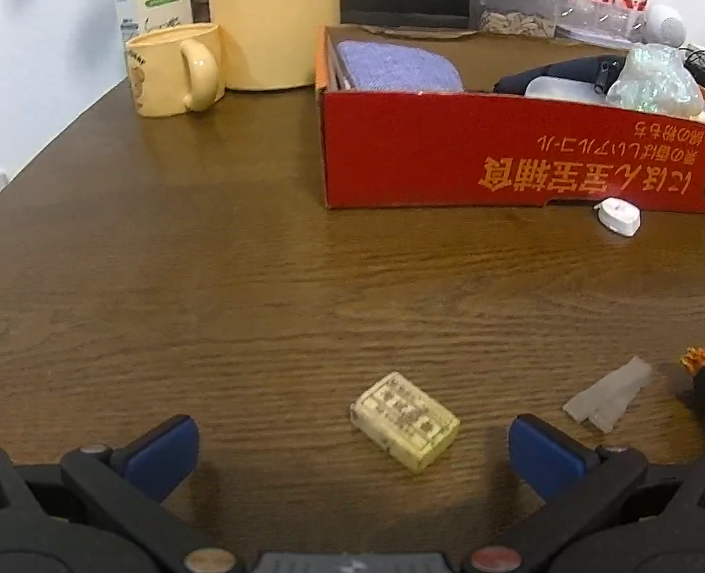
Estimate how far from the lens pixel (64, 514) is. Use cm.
About 8.1 cm from the camera.

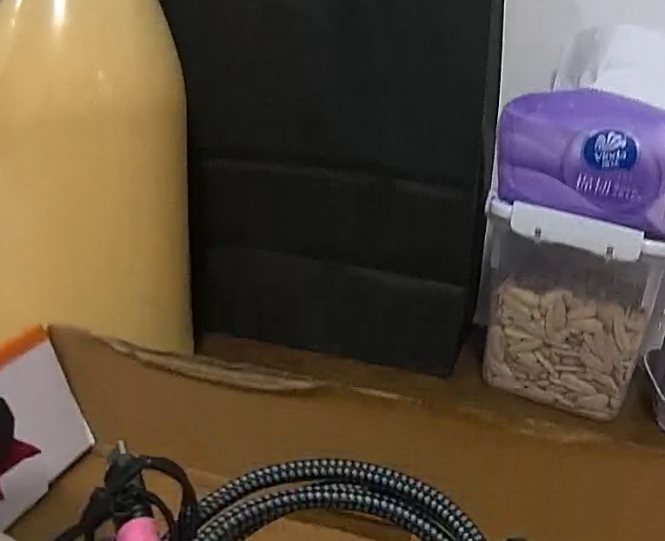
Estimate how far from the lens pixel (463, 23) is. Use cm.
About 36.4 cm from the camera.

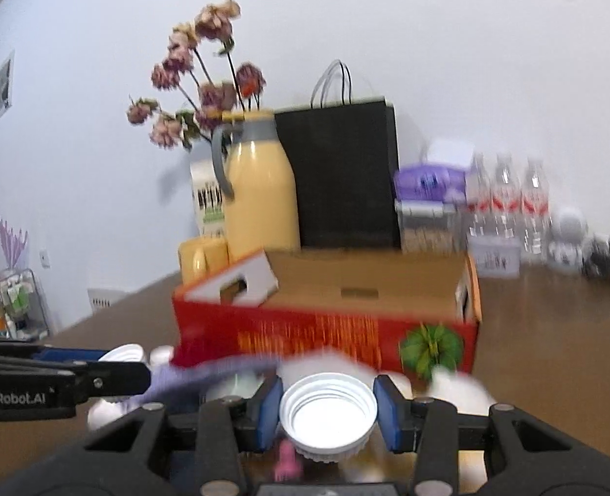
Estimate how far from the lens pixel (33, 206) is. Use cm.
About 141.1 cm from the camera.

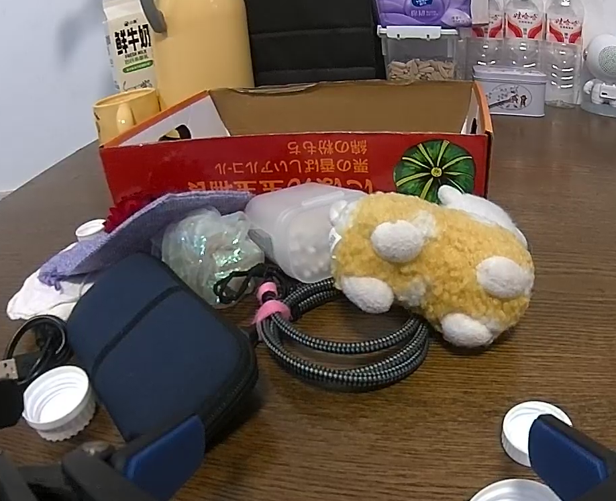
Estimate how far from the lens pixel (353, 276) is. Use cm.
About 23.0 cm from the camera.

